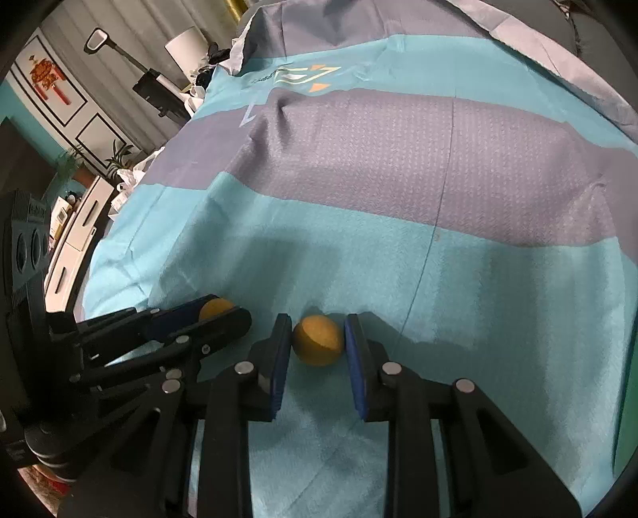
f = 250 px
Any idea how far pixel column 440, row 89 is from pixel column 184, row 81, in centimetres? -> About 145.7 centimetres
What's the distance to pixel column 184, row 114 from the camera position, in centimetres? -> About 102.2 centimetres
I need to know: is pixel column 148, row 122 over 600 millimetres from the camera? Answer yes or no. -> Yes
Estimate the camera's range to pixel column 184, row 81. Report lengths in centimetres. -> About 95.9 centimetres
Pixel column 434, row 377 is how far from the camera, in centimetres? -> About 10.0 centimetres
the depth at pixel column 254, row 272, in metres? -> About 0.166 metres
